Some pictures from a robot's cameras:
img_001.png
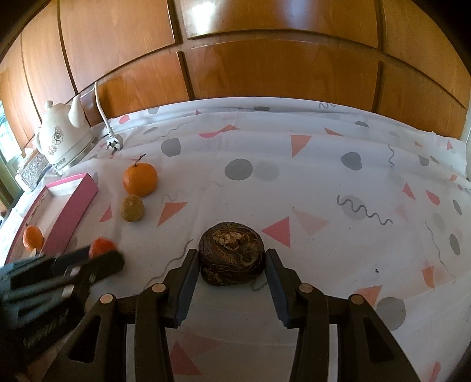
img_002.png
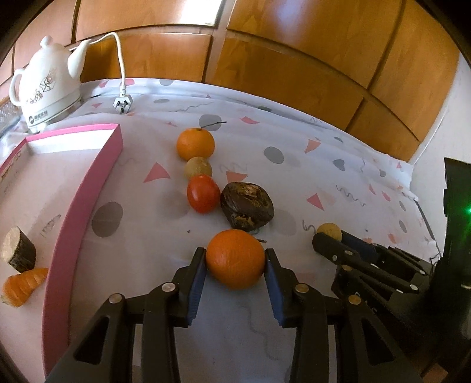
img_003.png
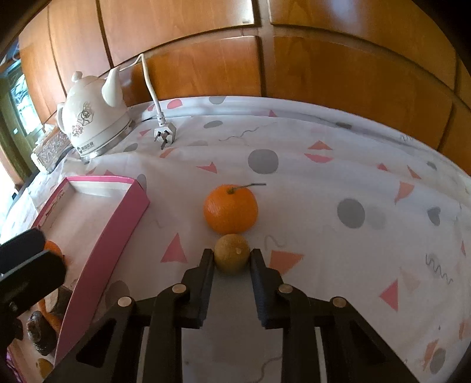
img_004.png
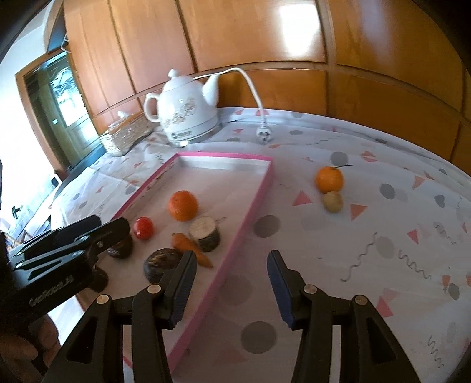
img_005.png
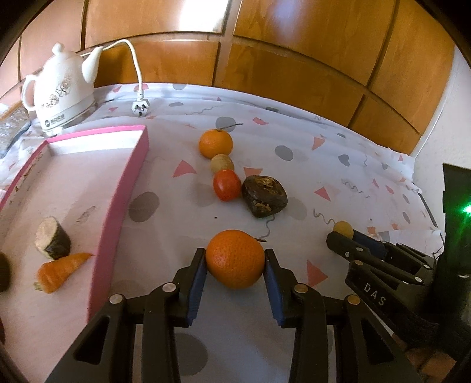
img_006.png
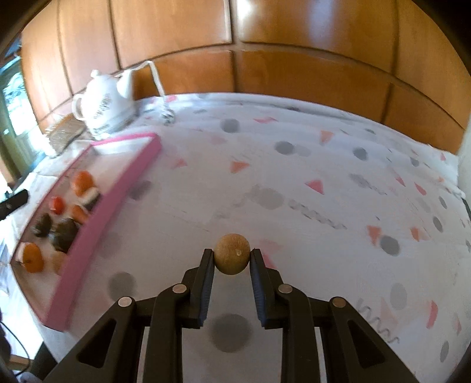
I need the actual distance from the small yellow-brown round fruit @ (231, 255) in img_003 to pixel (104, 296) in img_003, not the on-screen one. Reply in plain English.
From the small yellow-brown round fruit @ (231, 255) in img_003 to pixel (104, 296) in img_003 it is 111 millimeters.

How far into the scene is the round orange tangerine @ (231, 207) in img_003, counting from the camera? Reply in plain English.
The distance between the lens and the round orange tangerine @ (231, 207) in img_003 is 122 millimeters.

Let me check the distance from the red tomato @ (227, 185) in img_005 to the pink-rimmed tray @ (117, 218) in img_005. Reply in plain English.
The 3D distance between the red tomato @ (227, 185) in img_005 and the pink-rimmed tray @ (117, 218) in img_005 comes to 97 millimeters.

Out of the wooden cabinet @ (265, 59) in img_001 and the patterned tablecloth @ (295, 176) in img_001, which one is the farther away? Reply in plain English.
Out of the wooden cabinet @ (265, 59) in img_001 and the patterned tablecloth @ (295, 176) in img_001, the one further from the camera is the wooden cabinet.

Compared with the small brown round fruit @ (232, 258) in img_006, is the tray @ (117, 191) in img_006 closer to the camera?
nope

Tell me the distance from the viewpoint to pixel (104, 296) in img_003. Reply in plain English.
The z-distance from the camera to pixel (104, 296) in img_003 is 106 millimeters.

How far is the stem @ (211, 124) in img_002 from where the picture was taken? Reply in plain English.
Along the camera's viewing axis, the stem @ (211, 124) in img_002 is 227 millimeters out.

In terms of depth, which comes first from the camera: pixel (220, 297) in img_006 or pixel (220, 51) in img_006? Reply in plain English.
Out of pixel (220, 297) in img_006 and pixel (220, 51) in img_006, closest to the camera is pixel (220, 297) in img_006.

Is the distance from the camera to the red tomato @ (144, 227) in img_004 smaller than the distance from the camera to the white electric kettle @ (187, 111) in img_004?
yep

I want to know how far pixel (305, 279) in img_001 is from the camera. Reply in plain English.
Relative to the camera, pixel (305, 279) in img_001 sits at a depth of 111 millimeters.

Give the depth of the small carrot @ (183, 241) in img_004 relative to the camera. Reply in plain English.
From where the picture was taken, the small carrot @ (183, 241) in img_004 is about 184 millimeters away.

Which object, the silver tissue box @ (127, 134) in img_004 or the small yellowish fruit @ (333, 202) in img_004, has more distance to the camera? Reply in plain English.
Looking at the silver tissue box @ (127, 134) in img_004 and the small yellowish fruit @ (333, 202) in img_004, the one further back is the silver tissue box.

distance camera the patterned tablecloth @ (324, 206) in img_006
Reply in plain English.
Looking through the camera, the patterned tablecloth @ (324, 206) in img_006 is about 183 millimeters away.

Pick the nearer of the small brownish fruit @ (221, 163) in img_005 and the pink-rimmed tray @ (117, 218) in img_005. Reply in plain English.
Weighing the small brownish fruit @ (221, 163) in img_005 against the pink-rimmed tray @ (117, 218) in img_005 for camera distance, the nearer is the pink-rimmed tray.

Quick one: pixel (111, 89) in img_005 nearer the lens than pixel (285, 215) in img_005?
nope

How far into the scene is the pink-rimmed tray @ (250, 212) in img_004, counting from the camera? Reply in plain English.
The pink-rimmed tray @ (250, 212) in img_004 is at a depth of 191 millimeters.

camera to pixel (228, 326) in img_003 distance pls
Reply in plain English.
Relative to the camera, pixel (228, 326) in img_003 sits at a depth of 95 millimeters.

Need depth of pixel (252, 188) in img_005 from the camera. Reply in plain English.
From where the picture was taken, pixel (252, 188) in img_005 is about 166 millimeters away.

